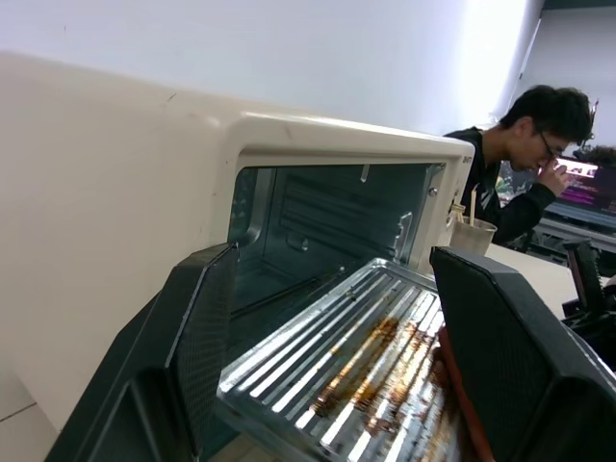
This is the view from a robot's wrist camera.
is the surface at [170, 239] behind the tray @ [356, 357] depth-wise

no

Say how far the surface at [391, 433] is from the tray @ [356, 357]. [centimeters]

~5.4 cm

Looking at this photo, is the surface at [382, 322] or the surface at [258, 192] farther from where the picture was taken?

the surface at [258, 192]

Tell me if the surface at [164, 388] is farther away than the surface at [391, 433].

no

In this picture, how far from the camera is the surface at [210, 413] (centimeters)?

~7.6 cm

